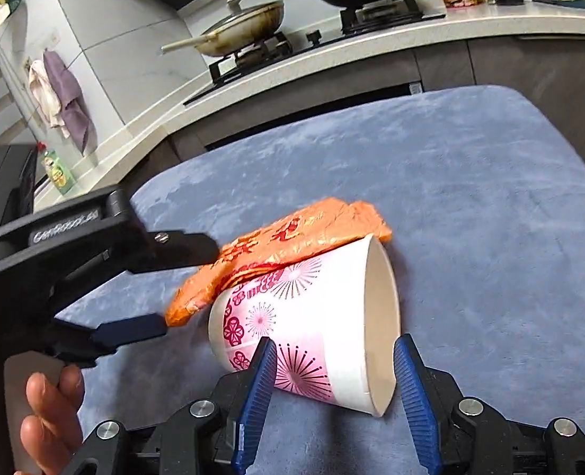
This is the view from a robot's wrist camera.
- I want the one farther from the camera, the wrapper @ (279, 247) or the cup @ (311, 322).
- the wrapper
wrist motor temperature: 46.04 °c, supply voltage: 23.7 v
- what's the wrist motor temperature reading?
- the wrist motor temperature is 46.04 °c.
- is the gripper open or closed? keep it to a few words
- it looks open
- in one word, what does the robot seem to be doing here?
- tidying
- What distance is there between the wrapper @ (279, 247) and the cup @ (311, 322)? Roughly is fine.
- 6 cm
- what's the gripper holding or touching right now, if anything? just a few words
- nothing that i can see
